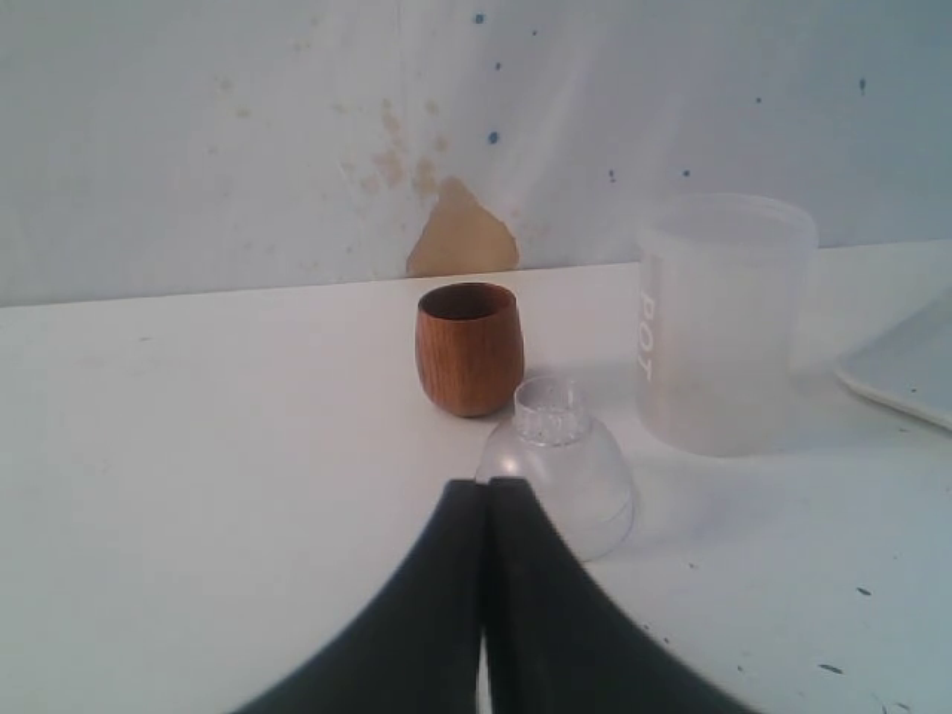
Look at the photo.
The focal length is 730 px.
Query: How wide is the brown wooden cup at (470, 363), so I know how far to open the claw in centimetres?
Result: ~7.3cm
Query: Which object lies further away from the lens, the frosted translucent cup at (725, 256) or the brown wooden cup at (470, 363)?
Result: the brown wooden cup
Query: Work out how long the frosted translucent cup at (725, 256) is. Report lengths in centimetres.
Result: ~16.4cm
Query: Length of the straight line joining the frosted translucent cup at (725, 256) and the brown wooden cup at (470, 363) in centimetres?
Result: ~17.1cm
